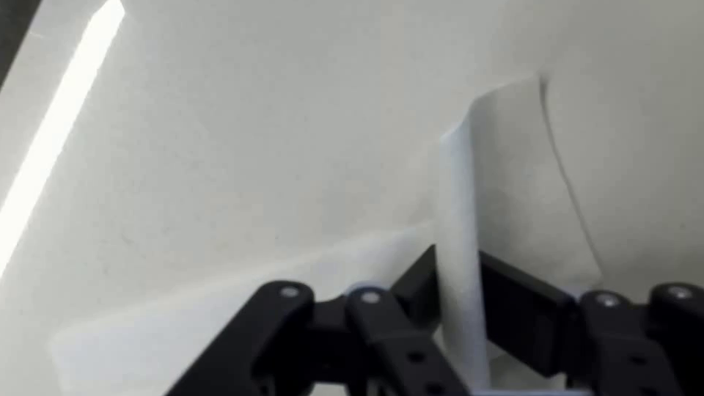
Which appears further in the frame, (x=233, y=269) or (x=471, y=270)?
(x=233, y=269)

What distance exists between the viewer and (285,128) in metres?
0.175

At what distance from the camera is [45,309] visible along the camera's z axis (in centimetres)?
17.8

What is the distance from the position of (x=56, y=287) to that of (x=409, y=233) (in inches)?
4.65

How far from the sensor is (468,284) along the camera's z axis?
0.143 m

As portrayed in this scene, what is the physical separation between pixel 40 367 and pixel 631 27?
0.223 m

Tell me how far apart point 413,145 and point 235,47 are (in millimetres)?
65

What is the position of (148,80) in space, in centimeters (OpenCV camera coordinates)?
(-6.6, -3.8, 17.5)

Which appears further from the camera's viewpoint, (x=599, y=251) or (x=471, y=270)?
(x=599, y=251)

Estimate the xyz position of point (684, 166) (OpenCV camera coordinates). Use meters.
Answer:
(0.107, -0.010, 0.174)

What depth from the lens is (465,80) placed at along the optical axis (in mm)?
174

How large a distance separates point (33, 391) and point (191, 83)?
0.117 metres

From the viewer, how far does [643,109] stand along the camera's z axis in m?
0.173

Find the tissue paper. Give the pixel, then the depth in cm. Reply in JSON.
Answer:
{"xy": [459, 210], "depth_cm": 14.7}

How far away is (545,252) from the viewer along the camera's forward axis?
0.175 meters

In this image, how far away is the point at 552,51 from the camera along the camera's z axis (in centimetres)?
17.3

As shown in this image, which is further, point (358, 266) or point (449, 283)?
point (358, 266)

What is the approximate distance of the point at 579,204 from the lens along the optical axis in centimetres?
17.5
